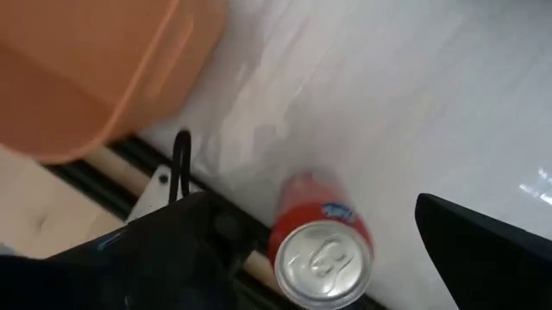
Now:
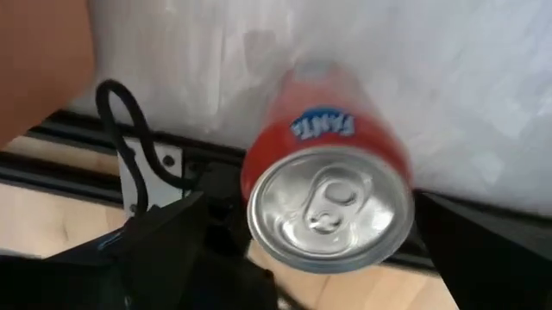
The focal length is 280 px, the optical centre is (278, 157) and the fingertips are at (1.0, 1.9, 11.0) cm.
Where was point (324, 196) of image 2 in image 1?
[327, 252]
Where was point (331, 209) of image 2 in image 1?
[328, 261]
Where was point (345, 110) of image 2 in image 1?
[349, 208]
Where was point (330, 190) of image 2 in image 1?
[331, 249]
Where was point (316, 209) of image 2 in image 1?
[320, 258]
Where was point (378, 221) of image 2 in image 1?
[349, 280]
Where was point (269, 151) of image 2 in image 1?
[305, 216]
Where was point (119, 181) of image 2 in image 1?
[137, 196]
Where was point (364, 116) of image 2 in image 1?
[357, 215]
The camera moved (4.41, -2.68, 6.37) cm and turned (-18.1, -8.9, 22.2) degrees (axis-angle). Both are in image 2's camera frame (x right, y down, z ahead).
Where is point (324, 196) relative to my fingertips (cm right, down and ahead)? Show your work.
Same point in image 1: (327, 252)
Lens distortion: small
Without the rotation = (327, 252) rotated by (18.1, 8.9, -22.2) degrees = (386, 131)
Parallax in y = 131 - 196 = -65 px
Pixels from centre = 131 - 157 = -26 px
Depth = (focal length · move down - pixels from centre · move ahead) / parallax = (280 · (-2.68) - (-26) · 6.37) / (-65) = (-750.4 - (-165.62)) / (-65) = -584.78 / (-65) = 9.0 cm
Right of the camera = (x - centre x) · depth / focal length = (324 - 278) · 9.0 / 280 = 1.5 cm
Down from the camera = (y - centre y) · depth / focal length = (196 - 157) · 9.0 / 280 = 1.3 cm
Offset = (right, down, depth) - fingertips = (1.5, 1.3, 9.0) - (1.0, 1.9, 11.0) = (0.5, -0.6, -2.0) cm
If I closed now, would that point be between the fingertips? maybe
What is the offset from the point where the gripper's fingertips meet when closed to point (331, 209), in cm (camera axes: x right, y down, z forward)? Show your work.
Same point in image 1: (328, 261)
Lens distortion: small
Without the rotation = (328, 261) rotated by (18.1, 8.9, -22.2) degrees = (389, 138)
Parallax in y = 138 - 209 = -71 px
Pixels from centre = 138 - 157 = -19 px
Depth = (focal length · move down - pixels from centre · move ahead) / parallax = (280 · (-2.68) - (-19) · 6.37) / (-71) = (-750.4 - (-121.03)) / (-71) = -629.37 / (-71) = 8.9 cm
Right of the camera = (x - centre x) · depth / focal length = (331 - 278) · 8.9 / 280 = 1.7 cm
Down from the camera = (y - centre y) · depth / focal length = (209 - 157) · 8.9 / 280 = 1.7 cm
Offset = (right, down, depth) - fingertips = (1.7, 1.7, 8.9) - (1.0, 1.9, 11.0) = (0.7, -0.2, -2.1) cm
If I closed now, would that point be between the fingertips? yes
